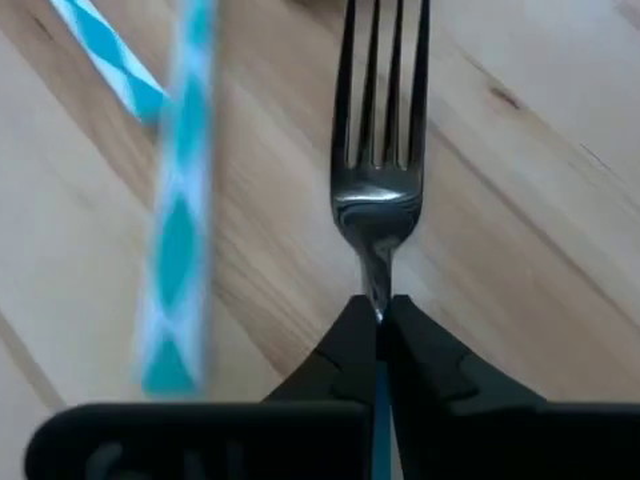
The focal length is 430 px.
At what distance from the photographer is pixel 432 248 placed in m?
0.117

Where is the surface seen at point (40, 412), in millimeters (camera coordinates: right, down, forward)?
(-68, 42, 107)

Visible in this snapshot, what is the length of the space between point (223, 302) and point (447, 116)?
0.083m

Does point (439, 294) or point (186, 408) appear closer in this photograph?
point (186, 408)

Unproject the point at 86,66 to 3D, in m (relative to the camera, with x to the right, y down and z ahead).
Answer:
(-0.068, -0.051, 0.129)

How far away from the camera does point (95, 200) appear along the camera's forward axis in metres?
0.120

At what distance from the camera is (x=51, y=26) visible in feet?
0.433

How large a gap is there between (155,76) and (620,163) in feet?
0.456

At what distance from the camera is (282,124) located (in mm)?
125

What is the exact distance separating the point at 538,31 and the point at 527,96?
0.024m

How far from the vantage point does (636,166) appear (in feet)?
0.402

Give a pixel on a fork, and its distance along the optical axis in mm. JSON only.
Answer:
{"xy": [376, 198], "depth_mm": 116}

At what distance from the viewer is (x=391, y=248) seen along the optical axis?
0.375ft

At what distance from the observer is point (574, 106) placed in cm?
12.7

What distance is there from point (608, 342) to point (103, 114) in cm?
15.3

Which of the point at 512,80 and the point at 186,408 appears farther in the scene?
the point at 512,80

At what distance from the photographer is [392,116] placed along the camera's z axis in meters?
0.123

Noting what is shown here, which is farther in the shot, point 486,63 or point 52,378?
point 486,63
